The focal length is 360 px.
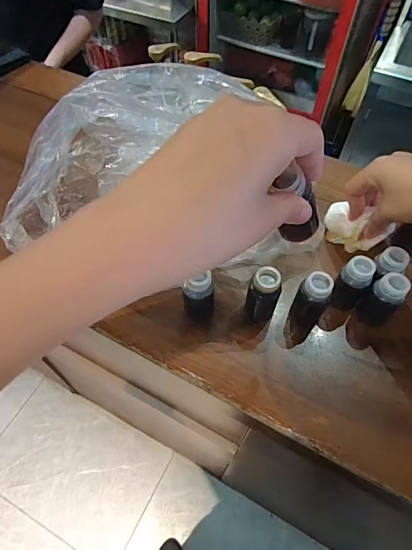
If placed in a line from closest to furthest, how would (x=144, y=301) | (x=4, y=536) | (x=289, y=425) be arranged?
(x=289, y=425) < (x=144, y=301) < (x=4, y=536)

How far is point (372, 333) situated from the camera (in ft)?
1.115

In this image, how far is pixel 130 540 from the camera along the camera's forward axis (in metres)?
1.203

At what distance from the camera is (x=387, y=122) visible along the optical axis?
1461 mm

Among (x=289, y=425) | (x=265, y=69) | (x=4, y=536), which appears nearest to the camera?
(x=289, y=425)

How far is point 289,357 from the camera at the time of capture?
324 mm

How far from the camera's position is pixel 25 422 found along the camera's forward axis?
1392mm

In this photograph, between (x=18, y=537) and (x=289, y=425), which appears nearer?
(x=289, y=425)

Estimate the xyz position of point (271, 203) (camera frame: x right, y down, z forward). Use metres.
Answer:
(0.030, -0.033, 0.166)

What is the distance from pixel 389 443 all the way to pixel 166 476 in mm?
1208

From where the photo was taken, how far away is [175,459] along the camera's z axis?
1.324 m

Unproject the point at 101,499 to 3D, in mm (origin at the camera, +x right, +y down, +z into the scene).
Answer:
(-372, 794, 1278)

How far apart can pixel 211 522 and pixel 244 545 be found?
12.5 centimetres

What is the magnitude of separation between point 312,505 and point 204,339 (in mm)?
1241

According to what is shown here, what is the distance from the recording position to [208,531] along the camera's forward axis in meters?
1.201

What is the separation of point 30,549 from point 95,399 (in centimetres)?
49.7

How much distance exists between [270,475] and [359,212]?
1.181m

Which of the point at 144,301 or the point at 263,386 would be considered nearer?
the point at 263,386

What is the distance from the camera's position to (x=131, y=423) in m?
1.404

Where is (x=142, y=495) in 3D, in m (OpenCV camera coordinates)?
(-0.225, 0.781, 1.279)

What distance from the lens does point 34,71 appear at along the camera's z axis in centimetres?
59.8

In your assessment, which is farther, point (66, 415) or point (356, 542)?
point (66, 415)

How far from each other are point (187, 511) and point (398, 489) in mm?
1184
